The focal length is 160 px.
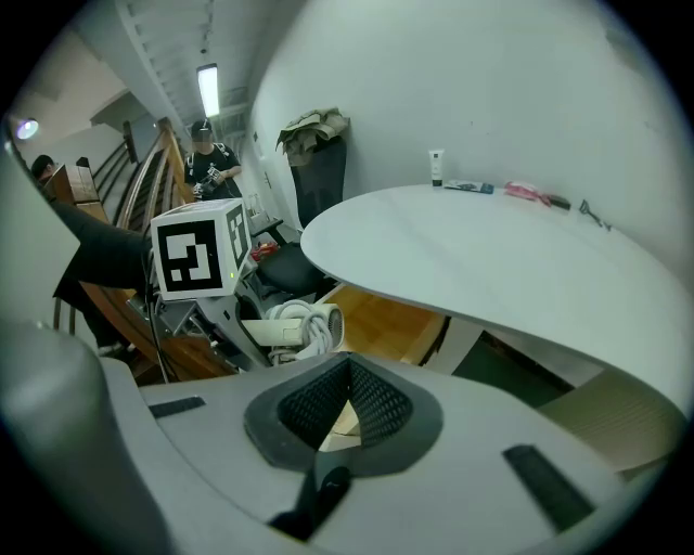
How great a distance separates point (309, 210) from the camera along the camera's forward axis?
1032 millimetres

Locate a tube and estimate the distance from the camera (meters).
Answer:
(436, 167), 0.423 meters

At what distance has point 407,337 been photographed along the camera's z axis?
339 millimetres

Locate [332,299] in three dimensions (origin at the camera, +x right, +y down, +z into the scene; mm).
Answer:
(-38, 54, 361)

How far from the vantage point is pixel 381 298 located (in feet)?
1.439

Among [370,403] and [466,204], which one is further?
[466,204]

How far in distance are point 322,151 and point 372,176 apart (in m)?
0.297

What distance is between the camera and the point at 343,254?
0.744 feet

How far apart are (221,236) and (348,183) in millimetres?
1062

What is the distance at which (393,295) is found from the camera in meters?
0.148

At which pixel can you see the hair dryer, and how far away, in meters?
(299,324), 0.188 meters

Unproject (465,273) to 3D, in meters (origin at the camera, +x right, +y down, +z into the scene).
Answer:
(0.117, -0.002, 0.147)

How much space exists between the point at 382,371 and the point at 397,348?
284 millimetres

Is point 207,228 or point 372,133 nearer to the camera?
point 207,228

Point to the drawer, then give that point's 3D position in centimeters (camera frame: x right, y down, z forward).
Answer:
(389, 320), at (9.7, 10.9, 38.5)

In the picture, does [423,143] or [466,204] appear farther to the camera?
[423,143]

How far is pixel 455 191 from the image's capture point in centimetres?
39.6

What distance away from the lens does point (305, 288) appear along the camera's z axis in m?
0.771

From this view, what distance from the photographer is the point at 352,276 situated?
0.595 ft

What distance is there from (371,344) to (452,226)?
28.6 centimetres
